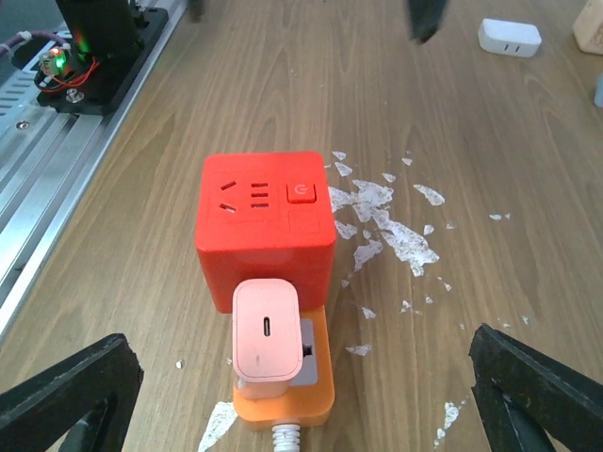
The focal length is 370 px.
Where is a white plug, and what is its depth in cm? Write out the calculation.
Position in the image: (501, 37)
Edges: (478, 34), (541, 43)
Apparent size = sqrt((541 - 478)^2 + (43 - 34)^2) = 64 px
True size ≈ 7.0 cm
Distance from the camera = focal length * true size / apparent size = 370 * 7.0 / 64 = 40.5 cm
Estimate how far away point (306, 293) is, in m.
0.182
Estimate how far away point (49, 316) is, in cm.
22.3
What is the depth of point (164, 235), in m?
0.262
